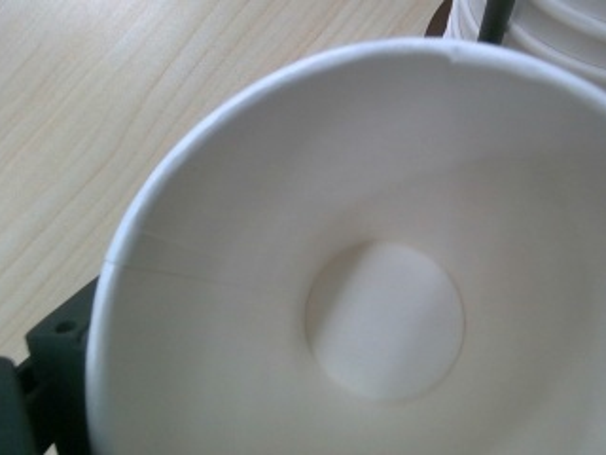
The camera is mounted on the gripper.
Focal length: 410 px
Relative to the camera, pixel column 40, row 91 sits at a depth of twenty centimetres.
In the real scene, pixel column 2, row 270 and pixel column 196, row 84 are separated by twelve centimetres, point to point.
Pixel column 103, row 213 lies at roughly eighteen centimetres from the camera.
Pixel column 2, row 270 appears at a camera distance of eighteen centimetres.
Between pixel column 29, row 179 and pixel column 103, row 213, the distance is four centimetres.
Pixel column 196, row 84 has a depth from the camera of nineteen centimetres.
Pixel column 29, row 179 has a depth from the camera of nineteen centimetres.
